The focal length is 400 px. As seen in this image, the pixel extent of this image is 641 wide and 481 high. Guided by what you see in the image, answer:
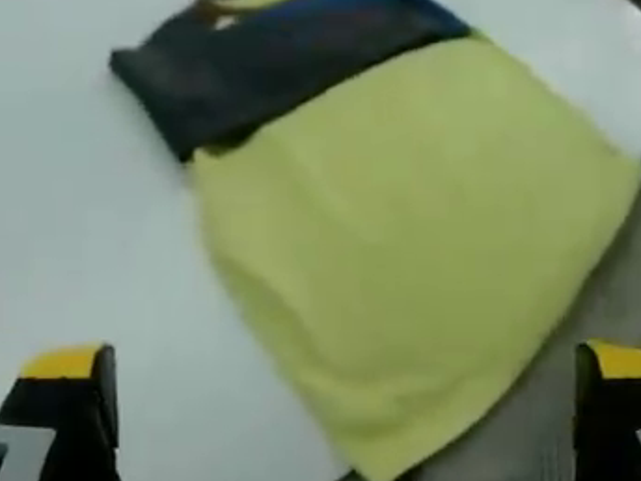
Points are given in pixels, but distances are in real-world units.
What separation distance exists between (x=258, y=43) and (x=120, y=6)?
7.64 inches

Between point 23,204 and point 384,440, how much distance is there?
0.292m

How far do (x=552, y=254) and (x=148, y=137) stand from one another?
31.2 centimetres

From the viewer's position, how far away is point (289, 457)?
0.627ft

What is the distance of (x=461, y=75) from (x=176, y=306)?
307 millimetres

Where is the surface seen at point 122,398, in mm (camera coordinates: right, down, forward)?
(-113, 94, 195)

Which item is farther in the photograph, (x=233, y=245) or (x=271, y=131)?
(x=271, y=131)

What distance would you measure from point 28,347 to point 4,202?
0.120 meters

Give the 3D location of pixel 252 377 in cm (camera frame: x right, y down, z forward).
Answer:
(-3.8, 7.7, 20.9)

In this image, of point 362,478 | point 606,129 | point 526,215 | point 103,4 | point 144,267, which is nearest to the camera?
point 362,478

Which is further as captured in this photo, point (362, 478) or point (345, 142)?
point (345, 142)

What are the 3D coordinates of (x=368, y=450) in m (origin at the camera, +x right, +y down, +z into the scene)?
(0.024, 0.114, 0.191)

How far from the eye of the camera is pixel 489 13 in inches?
15.33

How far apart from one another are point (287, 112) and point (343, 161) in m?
0.061

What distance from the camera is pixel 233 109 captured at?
0.278m

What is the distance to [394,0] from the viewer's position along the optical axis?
0.367 meters

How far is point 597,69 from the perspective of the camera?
0.368m

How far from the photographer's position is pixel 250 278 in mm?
229

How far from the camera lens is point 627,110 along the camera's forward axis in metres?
0.341

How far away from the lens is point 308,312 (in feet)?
0.737

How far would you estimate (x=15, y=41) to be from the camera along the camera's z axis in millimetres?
318

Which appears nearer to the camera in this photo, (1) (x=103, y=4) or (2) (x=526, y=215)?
(2) (x=526, y=215)

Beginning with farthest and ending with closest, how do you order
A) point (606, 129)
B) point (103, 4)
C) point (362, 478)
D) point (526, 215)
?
point (103, 4) → point (606, 129) → point (526, 215) → point (362, 478)
